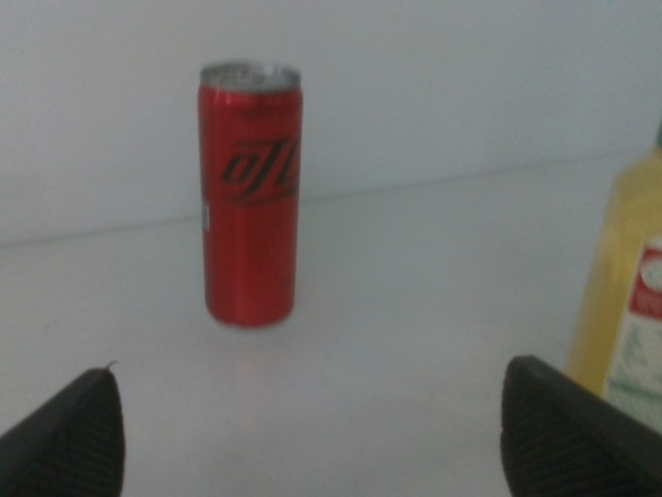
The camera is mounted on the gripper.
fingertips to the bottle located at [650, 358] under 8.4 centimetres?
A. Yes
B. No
B. No
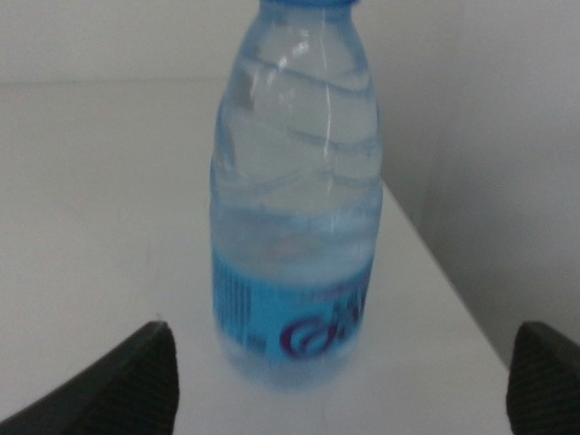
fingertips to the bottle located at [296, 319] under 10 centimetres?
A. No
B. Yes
B. Yes
